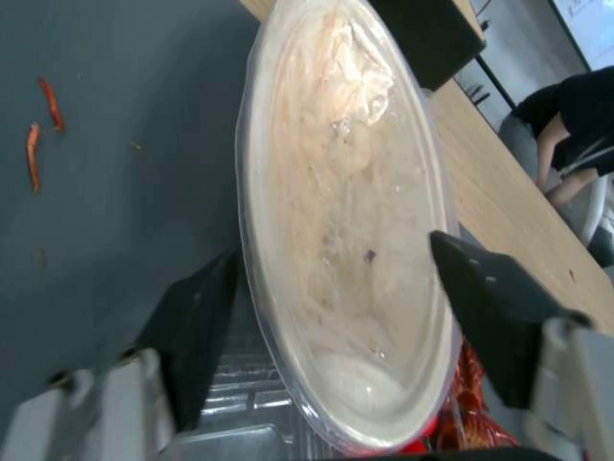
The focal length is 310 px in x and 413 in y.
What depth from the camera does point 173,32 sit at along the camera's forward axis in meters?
0.21

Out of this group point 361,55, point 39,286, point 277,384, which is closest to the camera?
point 39,286

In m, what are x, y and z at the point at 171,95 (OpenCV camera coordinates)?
(-0.087, -0.067, 0.199)

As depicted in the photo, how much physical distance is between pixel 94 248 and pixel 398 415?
0.16 meters

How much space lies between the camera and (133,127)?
178mm

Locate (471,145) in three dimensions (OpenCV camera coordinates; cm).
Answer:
(26.8, -10.7, 49.6)

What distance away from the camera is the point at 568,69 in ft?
7.16

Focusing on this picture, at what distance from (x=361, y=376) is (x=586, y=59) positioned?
2835mm

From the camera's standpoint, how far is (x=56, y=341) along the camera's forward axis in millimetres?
132

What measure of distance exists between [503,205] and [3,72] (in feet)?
1.93

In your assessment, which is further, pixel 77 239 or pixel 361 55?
pixel 361 55

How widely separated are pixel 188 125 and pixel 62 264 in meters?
0.09

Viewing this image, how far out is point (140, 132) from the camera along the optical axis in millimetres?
180

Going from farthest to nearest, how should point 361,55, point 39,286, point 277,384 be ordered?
1. point 361,55
2. point 277,384
3. point 39,286

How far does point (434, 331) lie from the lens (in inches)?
6.64

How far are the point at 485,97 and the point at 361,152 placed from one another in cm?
276.5

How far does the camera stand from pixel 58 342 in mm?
132

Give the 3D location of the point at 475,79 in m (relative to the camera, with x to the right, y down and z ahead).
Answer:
(1.351, -0.925, 2.443)

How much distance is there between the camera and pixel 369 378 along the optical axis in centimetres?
14.5

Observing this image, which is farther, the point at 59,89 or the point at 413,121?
the point at 413,121

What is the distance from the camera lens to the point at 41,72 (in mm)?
158

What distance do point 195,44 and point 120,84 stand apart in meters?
0.06

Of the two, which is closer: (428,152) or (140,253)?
(140,253)
